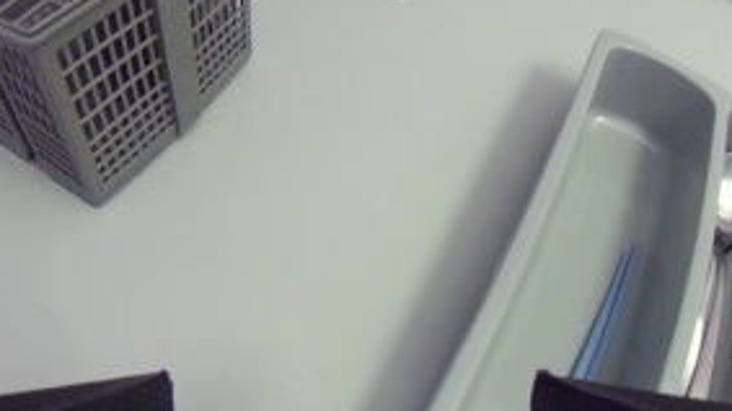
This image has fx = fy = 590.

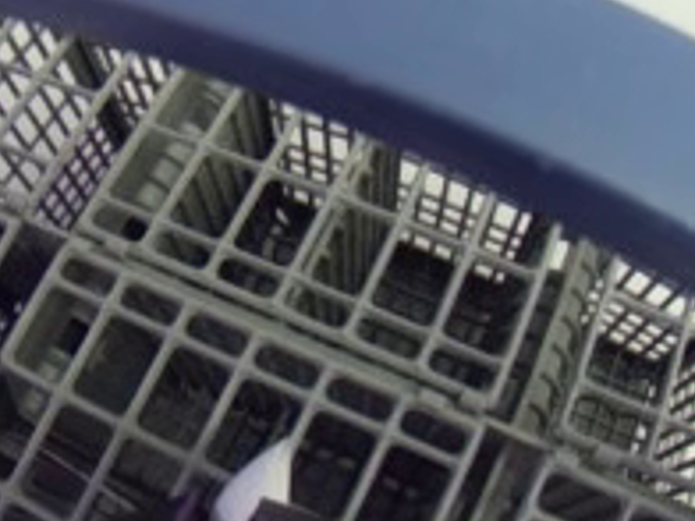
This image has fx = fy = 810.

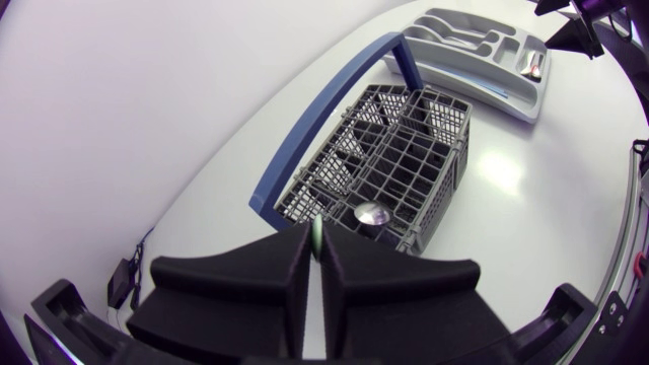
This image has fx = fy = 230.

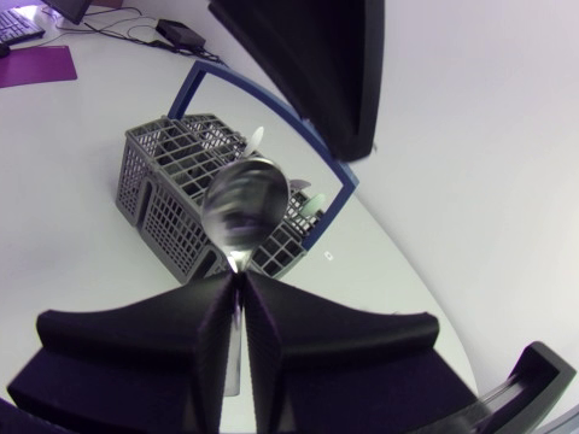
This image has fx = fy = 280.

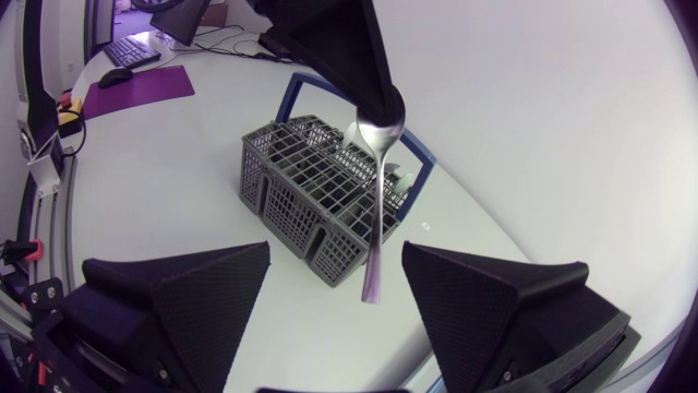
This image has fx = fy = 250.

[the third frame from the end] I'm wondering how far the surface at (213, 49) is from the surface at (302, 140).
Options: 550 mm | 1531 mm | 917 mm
550 mm

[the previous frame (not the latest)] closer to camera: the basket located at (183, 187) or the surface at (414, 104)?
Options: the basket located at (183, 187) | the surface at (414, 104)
the basket located at (183, 187)

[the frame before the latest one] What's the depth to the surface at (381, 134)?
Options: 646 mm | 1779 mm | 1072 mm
646 mm

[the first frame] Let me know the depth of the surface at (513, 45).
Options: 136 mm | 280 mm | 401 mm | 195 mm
401 mm

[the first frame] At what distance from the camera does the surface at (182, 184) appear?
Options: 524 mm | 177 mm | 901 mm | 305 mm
305 mm

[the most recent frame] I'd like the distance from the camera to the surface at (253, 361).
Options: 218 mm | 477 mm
218 mm

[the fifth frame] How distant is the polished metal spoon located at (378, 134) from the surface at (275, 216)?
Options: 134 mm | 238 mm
238 mm

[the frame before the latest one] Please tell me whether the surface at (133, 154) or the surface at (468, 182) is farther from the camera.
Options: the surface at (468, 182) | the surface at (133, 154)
the surface at (468, 182)

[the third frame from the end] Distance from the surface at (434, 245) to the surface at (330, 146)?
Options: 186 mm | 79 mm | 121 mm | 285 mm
186 mm

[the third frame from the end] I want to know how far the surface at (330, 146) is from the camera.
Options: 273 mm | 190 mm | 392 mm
273 mm

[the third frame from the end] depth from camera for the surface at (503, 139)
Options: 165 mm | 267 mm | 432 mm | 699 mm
267 mm

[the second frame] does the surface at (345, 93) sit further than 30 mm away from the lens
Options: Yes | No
Yes

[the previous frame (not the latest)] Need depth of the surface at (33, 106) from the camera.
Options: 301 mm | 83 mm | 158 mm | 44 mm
301 mm

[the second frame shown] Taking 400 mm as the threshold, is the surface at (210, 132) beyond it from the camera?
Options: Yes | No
No

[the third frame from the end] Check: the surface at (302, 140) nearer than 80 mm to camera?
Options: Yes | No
No

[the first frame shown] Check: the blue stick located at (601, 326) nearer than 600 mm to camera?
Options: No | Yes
Yes

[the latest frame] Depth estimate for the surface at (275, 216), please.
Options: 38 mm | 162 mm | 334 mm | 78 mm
334 mm

